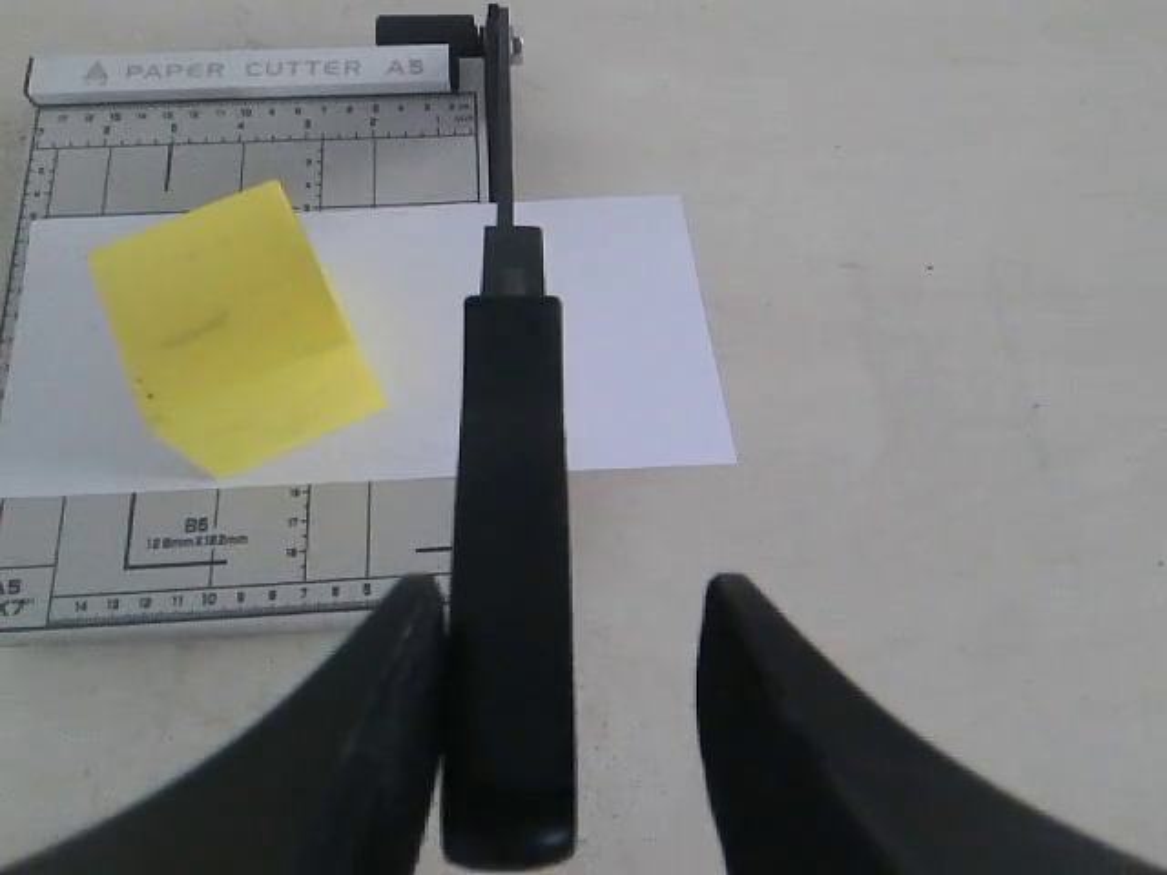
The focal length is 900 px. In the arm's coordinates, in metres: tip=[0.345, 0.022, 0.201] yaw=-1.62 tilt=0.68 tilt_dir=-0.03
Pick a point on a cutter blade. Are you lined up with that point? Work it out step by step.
Cutter blade: at (511, 547)
Where the gripper would land if it went straight down: (575, 638)
Gap right in the picture ≈ -0.010 m
Gap up in the picture ≈ 0.013 m
Picture right, in the arm's axes = (cos(yaw), sin(yaw)) = (cos(-1.62), sin(-1.62)) = (-0.049, -0.999)
Picture up, in the arm's axes = (-sin(yaw), cos(yaw)) = (0.999, -0.049)
Move = gap right * picture right + gap up * picture up = -0.010 * (-0.049, -0.999) + 0.013 * (0.999, -0.049) = (0.013, 0.009) m
Target = tip + move = (0.345, 0.022) + (0.013, 0.009) = (0.358, 0.031) m
Distance to move = sqrt(0.013^2 + 0.009^2) = 0.016 m
Lined up (within 0.02 m)? 0.016 < 0.02, so yes
